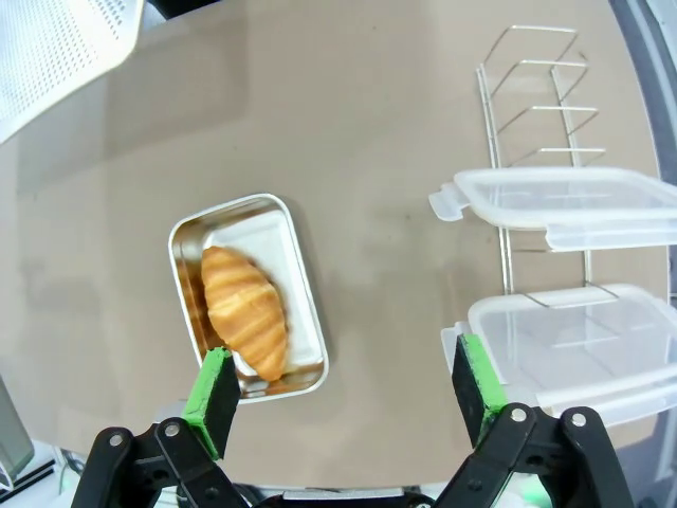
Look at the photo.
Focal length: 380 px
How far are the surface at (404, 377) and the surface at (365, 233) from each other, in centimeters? Approx. 15.0 cm
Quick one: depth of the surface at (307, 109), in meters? Approx. 0.375 m
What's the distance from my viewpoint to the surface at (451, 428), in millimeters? Approx. 370 mm
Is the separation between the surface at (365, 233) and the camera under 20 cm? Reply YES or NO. NO
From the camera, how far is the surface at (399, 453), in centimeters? Approx. 38.1 cm
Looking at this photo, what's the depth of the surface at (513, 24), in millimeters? Approx. 333 mm
